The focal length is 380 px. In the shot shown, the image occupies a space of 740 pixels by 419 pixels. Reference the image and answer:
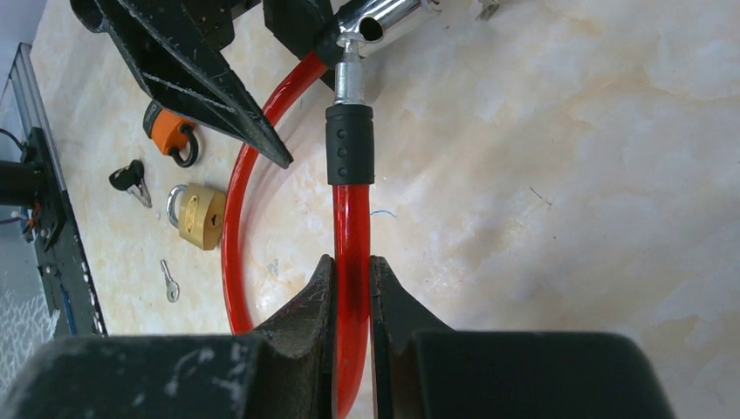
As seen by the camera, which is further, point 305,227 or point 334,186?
point 305,227

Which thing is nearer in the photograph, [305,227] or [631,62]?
[631,62]

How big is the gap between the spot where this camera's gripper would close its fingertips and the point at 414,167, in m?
0.083

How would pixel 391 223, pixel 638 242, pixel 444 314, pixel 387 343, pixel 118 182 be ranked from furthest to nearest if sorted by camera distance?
pixel 118 182 > pixel 391 223 > pixel 444 314 > pixel 638 242 > pixel 387 343

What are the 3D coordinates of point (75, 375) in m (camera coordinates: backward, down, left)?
(-0.031, 0.014, 0.025)

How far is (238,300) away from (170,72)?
0.161 m

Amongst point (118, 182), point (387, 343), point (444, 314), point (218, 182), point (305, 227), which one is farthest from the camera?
point (118, 182)

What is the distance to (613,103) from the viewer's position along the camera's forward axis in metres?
0.160

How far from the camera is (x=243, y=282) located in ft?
0.954

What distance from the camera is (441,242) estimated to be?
201 mm

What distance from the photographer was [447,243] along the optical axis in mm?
199

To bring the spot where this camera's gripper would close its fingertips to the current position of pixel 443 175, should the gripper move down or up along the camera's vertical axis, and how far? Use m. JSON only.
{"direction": "up", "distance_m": 0.040}

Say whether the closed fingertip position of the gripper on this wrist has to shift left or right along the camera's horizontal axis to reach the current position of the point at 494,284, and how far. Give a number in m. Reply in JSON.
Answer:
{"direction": "right", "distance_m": 0.065}

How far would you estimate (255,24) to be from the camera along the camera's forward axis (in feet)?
0.980

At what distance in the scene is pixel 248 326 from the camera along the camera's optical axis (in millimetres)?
271

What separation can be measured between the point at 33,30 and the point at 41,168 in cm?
30.3

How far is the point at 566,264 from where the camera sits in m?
0.167

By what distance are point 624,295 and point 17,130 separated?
86.1 cm

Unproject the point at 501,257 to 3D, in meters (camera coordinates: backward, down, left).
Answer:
(-0.183, 0.022, -0.064)

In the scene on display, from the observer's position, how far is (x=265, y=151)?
191mm

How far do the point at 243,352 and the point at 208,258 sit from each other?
0.311m

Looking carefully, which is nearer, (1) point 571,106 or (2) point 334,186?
(2) point 334,186

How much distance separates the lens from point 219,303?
1.008 feet

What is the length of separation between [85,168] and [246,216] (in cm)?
33.5

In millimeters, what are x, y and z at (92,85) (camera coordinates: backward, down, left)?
(-482, -163, 359)

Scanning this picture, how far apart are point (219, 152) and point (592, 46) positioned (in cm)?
27.3

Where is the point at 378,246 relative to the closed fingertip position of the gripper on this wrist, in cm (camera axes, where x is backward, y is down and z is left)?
(-7.4, 0.0, -0.9)
